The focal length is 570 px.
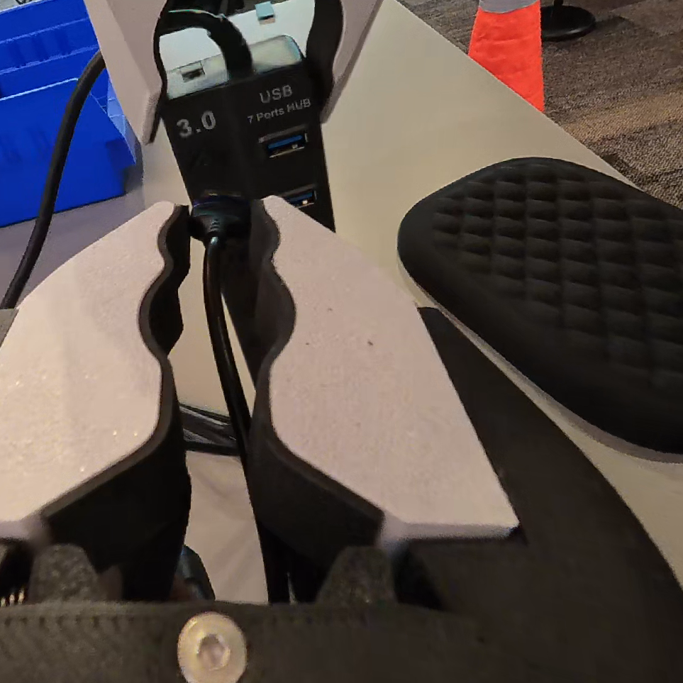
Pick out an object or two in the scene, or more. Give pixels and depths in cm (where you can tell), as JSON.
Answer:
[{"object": "black USB hub", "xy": [243, 135], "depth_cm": 15.9}, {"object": "black USB cable", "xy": [225, 341]}]

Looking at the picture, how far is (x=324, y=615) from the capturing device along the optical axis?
56 millimetres

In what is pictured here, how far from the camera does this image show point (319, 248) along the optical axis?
0.11 m

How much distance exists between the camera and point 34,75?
18.67 inches

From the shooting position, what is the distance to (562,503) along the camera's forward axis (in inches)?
2.97

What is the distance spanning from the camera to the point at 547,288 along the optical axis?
302mm

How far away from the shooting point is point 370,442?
7.7cm
